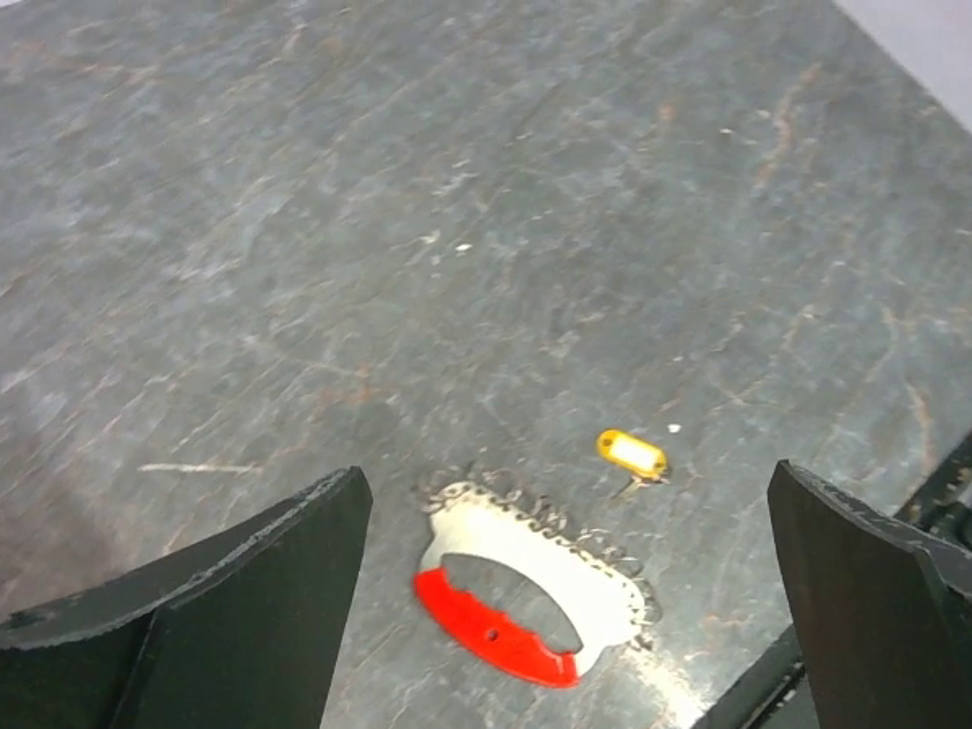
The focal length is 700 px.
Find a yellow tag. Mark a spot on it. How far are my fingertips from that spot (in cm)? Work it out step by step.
Where the fingertips would meet: pixel (569, 479), depth ≈ 14.9 cm
Yellow tag: pixel (625, 450), depth ≈ 48.5 cm
Ahead = object depth - fingertip depth = 48.5 - 14.9 = 33.6 cm
Right of the fingertips ≈ 3.5 cm
Down from the fingertips ≈ 2.2 cm
Straight-line distance = sqrt(ahead^2 + right^2 + down^2) = sqrt(33.6^2 + 3.5^2 + 2.2^2) = 33.9 cm
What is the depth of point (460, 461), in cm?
46.2
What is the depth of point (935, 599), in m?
0.082
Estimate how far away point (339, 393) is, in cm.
46.2
